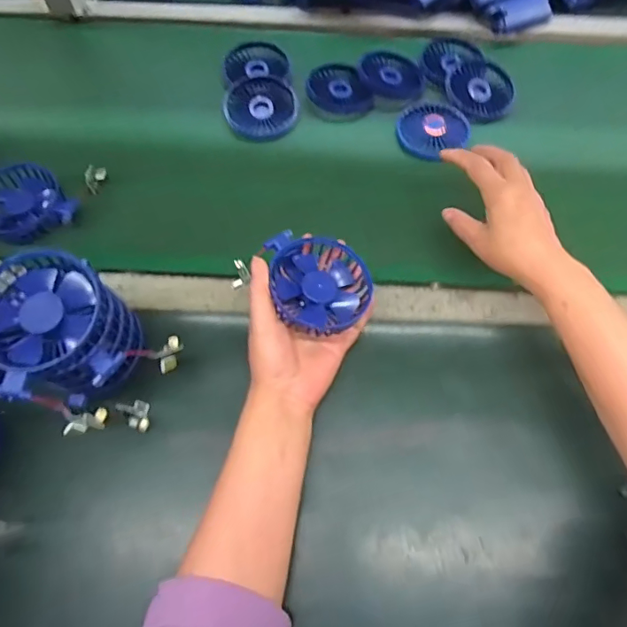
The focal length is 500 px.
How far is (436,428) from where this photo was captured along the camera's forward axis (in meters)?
0.440

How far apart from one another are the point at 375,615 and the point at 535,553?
137 millimetres

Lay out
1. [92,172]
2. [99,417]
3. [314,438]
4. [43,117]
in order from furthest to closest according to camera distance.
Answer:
[43,117], [92,172], [314,438], [99,417]

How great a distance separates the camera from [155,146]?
0.584 metres

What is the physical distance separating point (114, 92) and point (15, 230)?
0.758 feet

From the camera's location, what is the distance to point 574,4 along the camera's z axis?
0.655 meters

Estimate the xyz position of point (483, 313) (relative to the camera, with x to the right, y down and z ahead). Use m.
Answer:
(0.167, 0.000, 0.492)

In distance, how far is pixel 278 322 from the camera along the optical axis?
16.05 inches

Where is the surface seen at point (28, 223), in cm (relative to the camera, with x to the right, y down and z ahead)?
(-29.7, -9.5, 52.2)

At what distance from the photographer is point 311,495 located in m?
0.412

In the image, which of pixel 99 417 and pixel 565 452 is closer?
pixel 99 417

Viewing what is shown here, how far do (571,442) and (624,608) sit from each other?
12.2 centimetres

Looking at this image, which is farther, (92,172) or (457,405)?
(92,172)

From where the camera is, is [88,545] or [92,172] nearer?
[88,545]

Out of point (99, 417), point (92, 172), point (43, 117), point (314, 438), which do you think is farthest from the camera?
point (43, 117)

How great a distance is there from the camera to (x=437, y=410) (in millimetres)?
443

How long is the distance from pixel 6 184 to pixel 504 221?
504 mm

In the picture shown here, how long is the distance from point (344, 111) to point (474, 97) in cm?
16.0

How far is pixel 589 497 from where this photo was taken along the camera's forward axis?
0.413 meters

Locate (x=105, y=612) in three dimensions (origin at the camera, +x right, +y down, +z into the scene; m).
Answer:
(-0.182, 0.262, 0.454)

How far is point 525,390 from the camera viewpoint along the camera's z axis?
1.462ft

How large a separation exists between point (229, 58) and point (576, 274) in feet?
1.604

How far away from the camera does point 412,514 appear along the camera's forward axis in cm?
41.8
